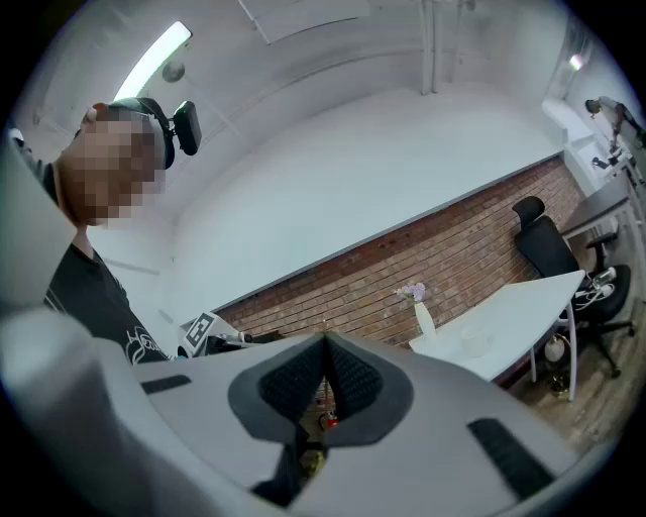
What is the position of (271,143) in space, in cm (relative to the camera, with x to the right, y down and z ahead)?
(-64.3, -137.0, 151.8)

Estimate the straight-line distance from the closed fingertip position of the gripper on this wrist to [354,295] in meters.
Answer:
0.95

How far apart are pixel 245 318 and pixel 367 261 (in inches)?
45.53

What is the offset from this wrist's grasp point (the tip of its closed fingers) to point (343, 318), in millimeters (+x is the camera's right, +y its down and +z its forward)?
(135, 357, 887)

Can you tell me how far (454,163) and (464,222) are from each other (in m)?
0.47

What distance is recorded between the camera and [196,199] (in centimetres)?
183.3

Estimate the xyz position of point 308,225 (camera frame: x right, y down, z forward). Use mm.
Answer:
(-118, -235, 1076)

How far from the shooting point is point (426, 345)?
0.66 metres

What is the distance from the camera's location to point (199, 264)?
1.42 meters

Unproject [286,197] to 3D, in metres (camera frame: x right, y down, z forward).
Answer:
(-0.325, -0.514, 1.213)

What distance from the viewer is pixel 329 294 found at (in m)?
1.06

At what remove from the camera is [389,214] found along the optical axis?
0.91 metres

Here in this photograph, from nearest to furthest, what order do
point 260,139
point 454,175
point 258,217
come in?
point 454,175 < point 258,217 < point 260,139

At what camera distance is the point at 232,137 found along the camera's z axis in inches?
52.85

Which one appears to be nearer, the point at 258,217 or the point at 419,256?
the point at 419,256

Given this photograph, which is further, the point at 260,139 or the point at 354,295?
the point at 260,139

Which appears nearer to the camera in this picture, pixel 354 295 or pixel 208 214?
pixel 354 295

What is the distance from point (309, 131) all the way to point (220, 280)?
1769mm

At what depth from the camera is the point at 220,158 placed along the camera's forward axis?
1491 mm

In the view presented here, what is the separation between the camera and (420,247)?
941 mm

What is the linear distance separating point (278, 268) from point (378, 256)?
28.01 inches

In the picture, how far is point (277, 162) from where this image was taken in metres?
1.38

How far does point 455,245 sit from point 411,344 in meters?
0.72

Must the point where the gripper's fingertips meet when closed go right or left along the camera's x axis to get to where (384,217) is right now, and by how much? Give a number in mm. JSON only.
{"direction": "right", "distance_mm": 385}

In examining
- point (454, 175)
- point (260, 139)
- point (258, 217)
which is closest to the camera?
point (454, 175)

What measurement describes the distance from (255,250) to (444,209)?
150.1 cm

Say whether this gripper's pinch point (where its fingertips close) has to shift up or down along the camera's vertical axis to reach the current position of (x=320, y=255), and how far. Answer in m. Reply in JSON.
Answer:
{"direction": "up", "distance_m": 0.069}
